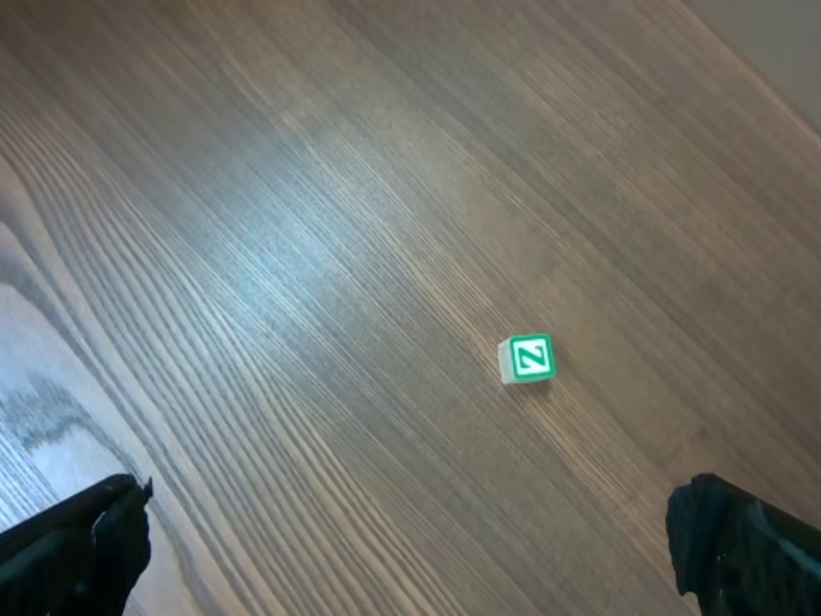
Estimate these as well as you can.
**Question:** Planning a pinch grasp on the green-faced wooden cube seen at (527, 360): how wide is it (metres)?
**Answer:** Around 0.036m across.

